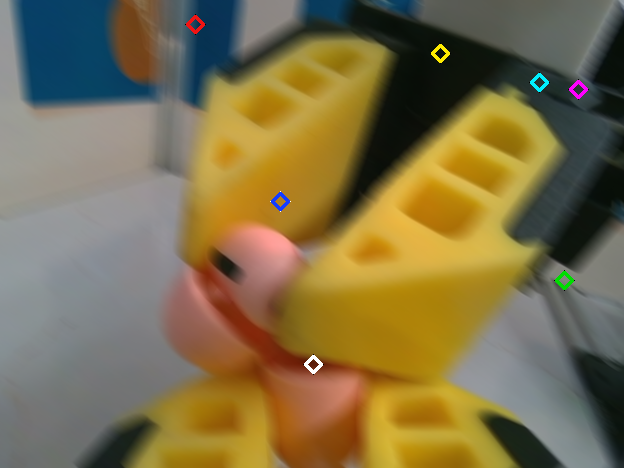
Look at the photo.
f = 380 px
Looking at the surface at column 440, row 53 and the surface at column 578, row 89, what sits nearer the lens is the surface at column 578, row 89.
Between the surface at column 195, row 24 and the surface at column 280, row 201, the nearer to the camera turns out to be the surface at column 280, row 201.
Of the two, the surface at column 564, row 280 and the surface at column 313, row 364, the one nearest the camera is the surface at column 313, row 364.
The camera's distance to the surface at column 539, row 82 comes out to eight centimetres.
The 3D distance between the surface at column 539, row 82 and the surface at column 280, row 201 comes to six centimetres.
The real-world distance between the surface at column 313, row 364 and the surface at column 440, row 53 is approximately eight centimetres.
